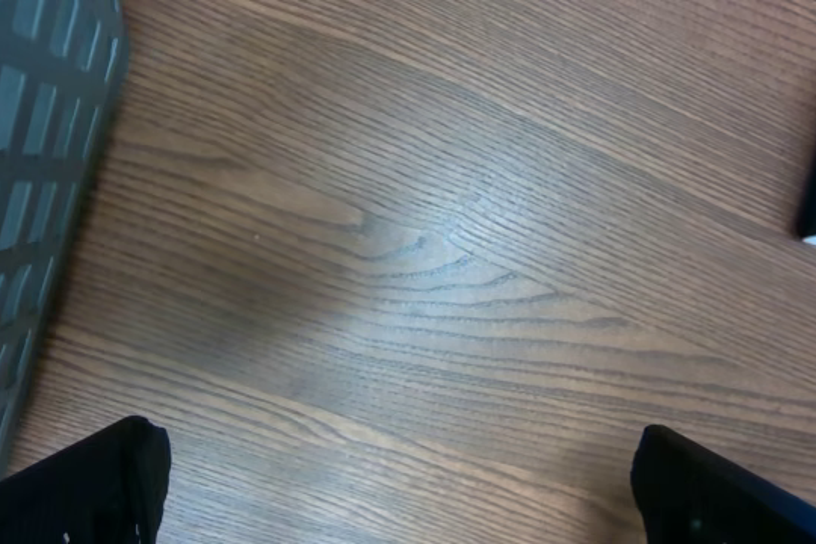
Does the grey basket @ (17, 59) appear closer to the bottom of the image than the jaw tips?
no
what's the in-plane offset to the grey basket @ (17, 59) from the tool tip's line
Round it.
5 inches left and 3 inches up
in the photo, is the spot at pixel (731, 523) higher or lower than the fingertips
lower
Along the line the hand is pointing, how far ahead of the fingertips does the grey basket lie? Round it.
4 inches
